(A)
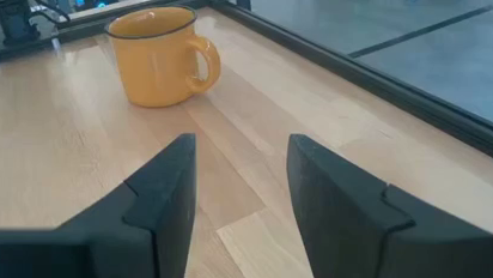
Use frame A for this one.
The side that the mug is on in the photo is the left.
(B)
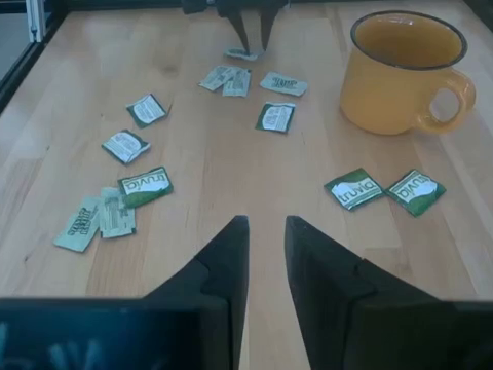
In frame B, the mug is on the right.
